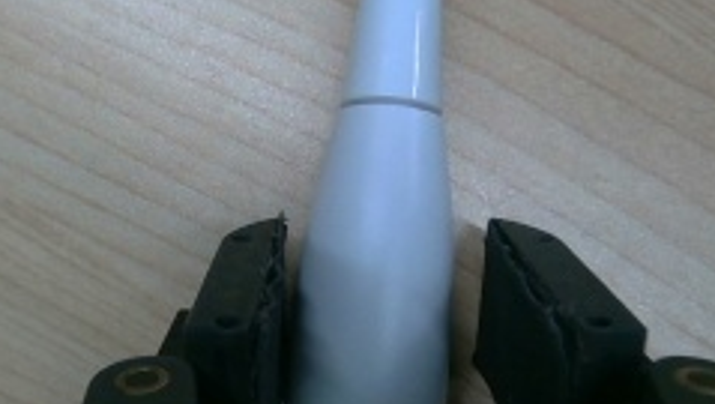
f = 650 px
camera distance point (x=282, y=7) minus point (x=498, y=231): 2.6 centimetres
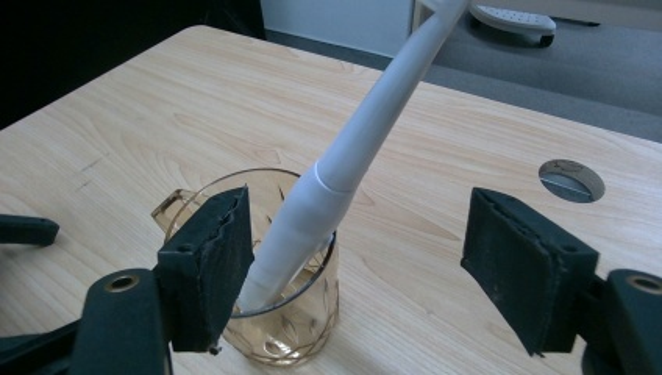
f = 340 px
camera distance point (x=316, y=146) minus the white toothbrush at pixel (x=348, y=167): 22.0 centimetres
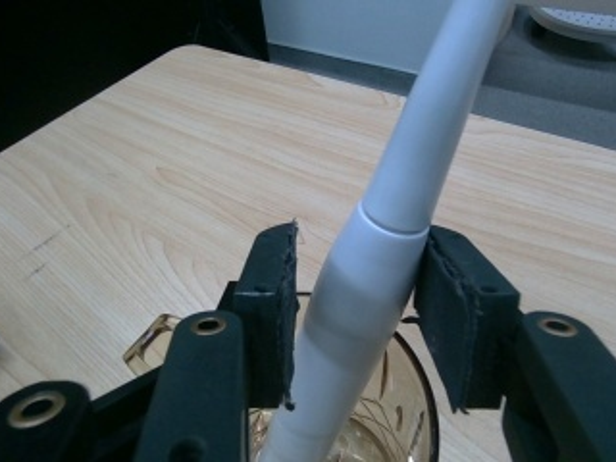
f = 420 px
camera distance point (x=141, y=143) minus the handle at pixel (x=366, y=280): 29.4 centimetres
